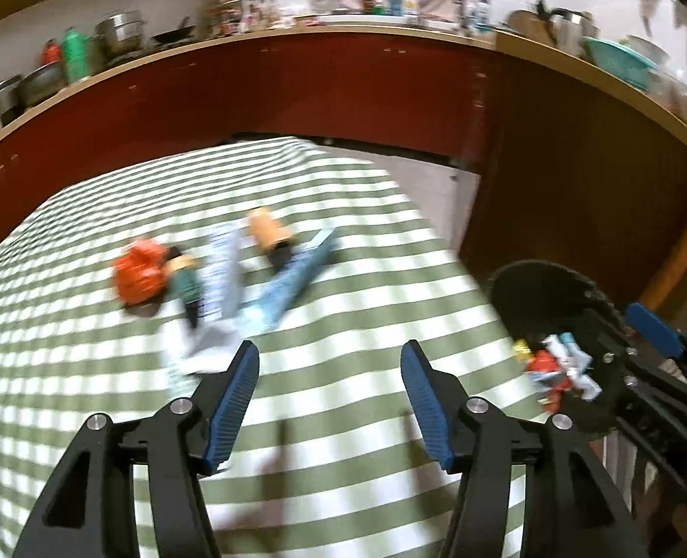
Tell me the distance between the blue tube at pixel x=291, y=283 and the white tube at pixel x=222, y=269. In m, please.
Around 0.046 m, point to point.
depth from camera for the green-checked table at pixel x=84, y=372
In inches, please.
Maybe 6.1 in.
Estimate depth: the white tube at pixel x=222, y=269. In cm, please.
Depth: 18.0 cm.
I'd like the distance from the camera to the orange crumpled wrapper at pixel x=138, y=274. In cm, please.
It's about 17.9 cm away.
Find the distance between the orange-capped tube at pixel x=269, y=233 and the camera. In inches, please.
The camera is 8.8 in from the orange-capped tube at pixel x=269, y=233.
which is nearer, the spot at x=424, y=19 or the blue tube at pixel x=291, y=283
That would be the blue tube at pixel x=291, y=283.
